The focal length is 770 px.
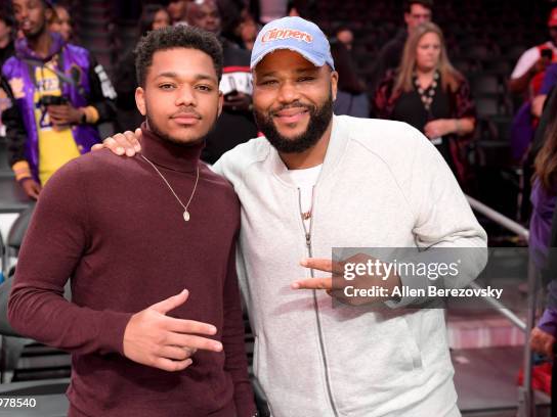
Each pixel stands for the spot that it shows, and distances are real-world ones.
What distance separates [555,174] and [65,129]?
2329 mm

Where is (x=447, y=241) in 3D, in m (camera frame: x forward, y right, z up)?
(1.80, 0.40, -0.08)

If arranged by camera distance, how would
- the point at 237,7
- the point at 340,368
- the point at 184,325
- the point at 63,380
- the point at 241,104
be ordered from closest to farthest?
the point at 184,325 → the point at 340,368 → the point at 63,380 → the point at 241,104 → the point at 237,7

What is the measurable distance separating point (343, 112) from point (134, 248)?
295cm

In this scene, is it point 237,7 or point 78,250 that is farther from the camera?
point 237,7

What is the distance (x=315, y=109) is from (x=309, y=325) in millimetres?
516

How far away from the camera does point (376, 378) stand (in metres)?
1.77

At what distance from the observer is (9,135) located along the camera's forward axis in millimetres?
3811

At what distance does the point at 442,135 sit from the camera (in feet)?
13.9

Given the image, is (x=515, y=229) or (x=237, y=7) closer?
(x=515, y=229)

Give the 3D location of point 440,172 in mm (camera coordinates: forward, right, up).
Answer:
(1847, 391, 88)

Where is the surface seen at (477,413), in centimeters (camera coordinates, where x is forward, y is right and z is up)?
(367, 95, -98)

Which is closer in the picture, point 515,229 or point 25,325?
point 25,325

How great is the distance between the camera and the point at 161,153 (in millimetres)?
1785

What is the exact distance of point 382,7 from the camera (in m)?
12.5

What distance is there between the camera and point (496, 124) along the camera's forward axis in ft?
26.3

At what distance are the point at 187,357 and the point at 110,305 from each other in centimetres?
23

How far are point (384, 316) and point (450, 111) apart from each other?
8.84 feet

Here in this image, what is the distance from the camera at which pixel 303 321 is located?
182 centimetres

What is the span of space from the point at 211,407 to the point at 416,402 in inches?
18.7

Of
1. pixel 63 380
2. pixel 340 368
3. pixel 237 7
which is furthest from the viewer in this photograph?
pixel 237 7

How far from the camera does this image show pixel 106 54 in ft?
30.9

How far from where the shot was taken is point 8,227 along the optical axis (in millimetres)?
4150
